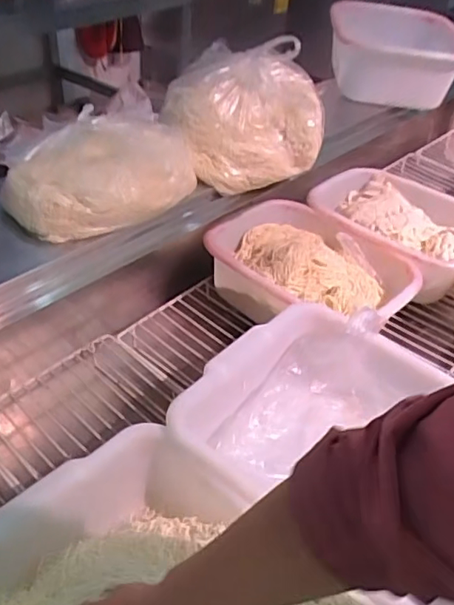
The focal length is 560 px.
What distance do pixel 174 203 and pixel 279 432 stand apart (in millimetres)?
391

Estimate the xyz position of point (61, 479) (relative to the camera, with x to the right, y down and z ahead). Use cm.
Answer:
(-20.2, 21.6, 67.1)

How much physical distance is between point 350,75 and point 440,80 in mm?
198

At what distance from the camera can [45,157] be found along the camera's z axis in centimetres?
79.6

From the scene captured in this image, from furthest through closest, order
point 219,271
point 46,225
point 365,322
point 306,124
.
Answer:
1. point 219,271
2. point 306,124
3. point 365,322
4. point 46,225

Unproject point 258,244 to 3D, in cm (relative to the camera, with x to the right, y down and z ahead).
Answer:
(6.6, -12.3, 118.9)

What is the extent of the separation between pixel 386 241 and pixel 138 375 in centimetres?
58.4

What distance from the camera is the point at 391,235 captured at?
3.935 ft

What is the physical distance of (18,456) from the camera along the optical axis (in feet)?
2.894

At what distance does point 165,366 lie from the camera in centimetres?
104.0

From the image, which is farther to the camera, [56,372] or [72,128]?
[56,372]

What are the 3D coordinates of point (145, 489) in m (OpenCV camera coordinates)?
(-0.114, 0.262, 0.773)

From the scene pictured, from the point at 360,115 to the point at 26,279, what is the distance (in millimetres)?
905

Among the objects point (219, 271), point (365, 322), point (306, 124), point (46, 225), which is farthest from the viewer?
point (219, 271)

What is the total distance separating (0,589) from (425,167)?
171.8 centimetres

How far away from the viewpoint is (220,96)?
37.32 inches

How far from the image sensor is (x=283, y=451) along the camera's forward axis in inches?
33.51

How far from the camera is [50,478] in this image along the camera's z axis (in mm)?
664

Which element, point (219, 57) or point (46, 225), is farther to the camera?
point (219, 57)

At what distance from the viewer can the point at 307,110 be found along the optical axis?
0.973m

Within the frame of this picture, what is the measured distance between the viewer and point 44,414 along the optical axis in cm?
93.5

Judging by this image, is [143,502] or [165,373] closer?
[143,502]

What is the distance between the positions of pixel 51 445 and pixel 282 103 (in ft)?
2.287
